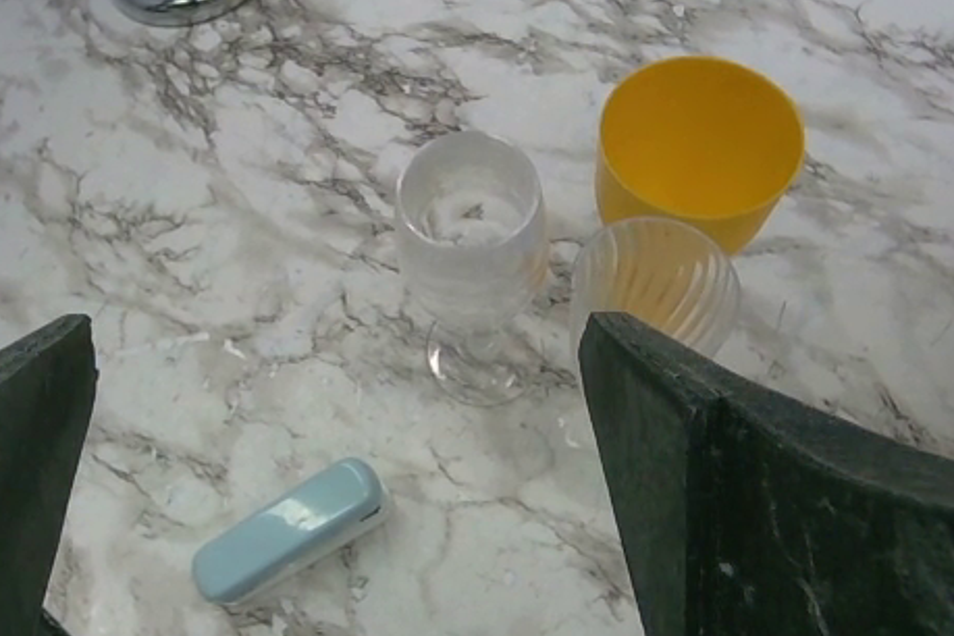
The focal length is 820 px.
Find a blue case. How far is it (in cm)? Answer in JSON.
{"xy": [341, 501], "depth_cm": 40.2}
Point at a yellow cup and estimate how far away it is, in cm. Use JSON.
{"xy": [701, 140], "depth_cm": 37.7}
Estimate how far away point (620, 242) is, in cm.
28.6
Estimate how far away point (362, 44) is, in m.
0.618
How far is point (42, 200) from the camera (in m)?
0.590
